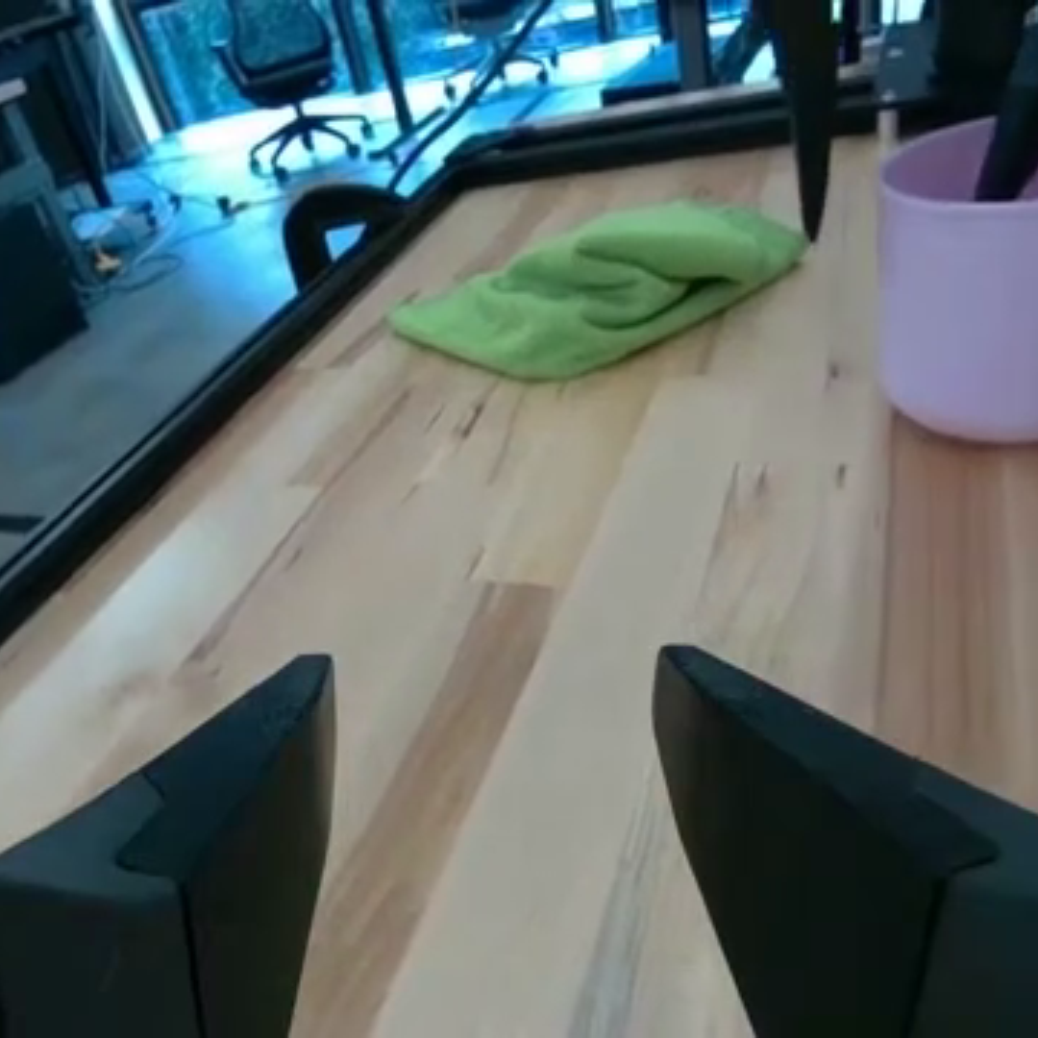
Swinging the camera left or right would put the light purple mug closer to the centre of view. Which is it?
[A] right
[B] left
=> A
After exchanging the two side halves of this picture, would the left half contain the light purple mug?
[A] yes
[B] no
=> A
